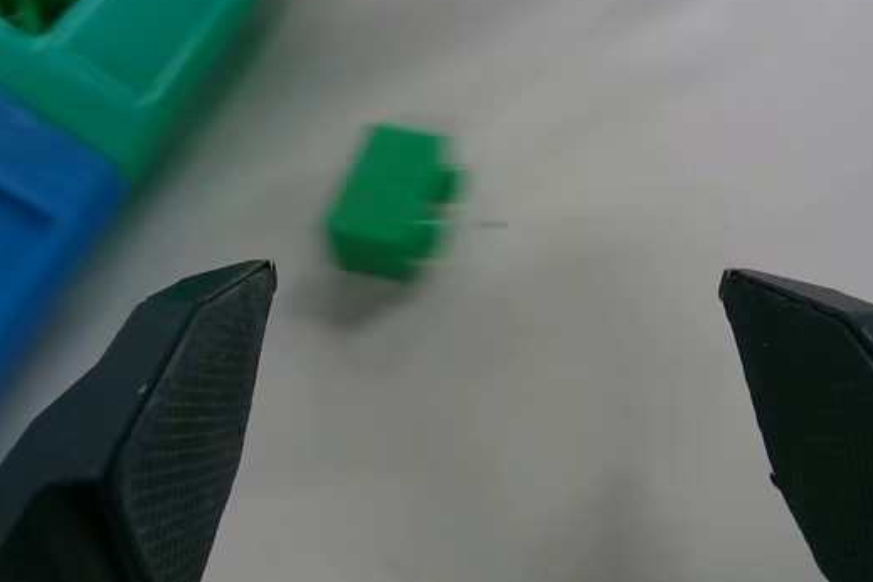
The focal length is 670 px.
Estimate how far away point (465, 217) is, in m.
0.157
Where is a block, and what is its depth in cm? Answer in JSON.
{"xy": [391, 199], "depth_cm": 14.3}
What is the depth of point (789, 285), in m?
0.089
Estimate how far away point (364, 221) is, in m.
0.140
